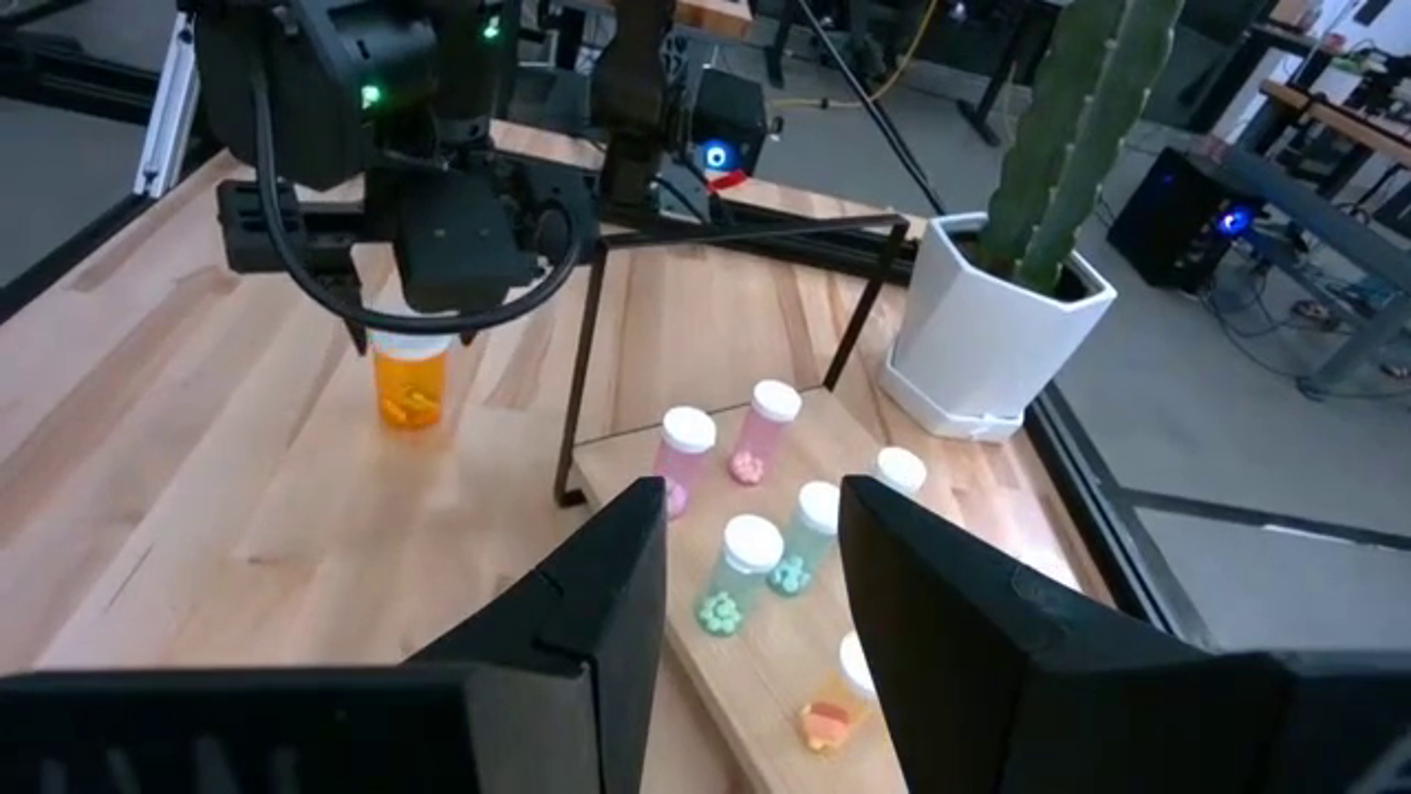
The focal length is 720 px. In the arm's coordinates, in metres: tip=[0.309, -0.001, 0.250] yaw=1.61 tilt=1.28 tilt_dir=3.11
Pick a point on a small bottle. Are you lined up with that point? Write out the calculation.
Small bottle: at (752, 550)
Going straight down, the gripper lands: below the picture
Error right in the picture ≈ 0.048 m
Error up in the picture ≈ 0.121 m
Picture right, in the arm's axes = (cos(yaw), sin(yaw)) = (cos(1.61), sin(1.61)) = (-0.039, 0.999)
Picture up, in the arm's axes = (-sin(yaw), cos(yaw)) = (-0.999, -0.039)
Move = error right * picture right + error up * picture up = 0.048 * (-0.039, 0.999) + 0.121 * (-0.999, -0.039) = (-0.123, 0.043) m
Target = tip + move = (0.309, -0.001) + (-0.123, 0.043) = (0.186, 0.042) m
Length of the move = sqrt((-0.123)^2 + 0.043^2) = 0.130 m
Lined up (within 0.02 m)? 0.130 >= 0.02, so no
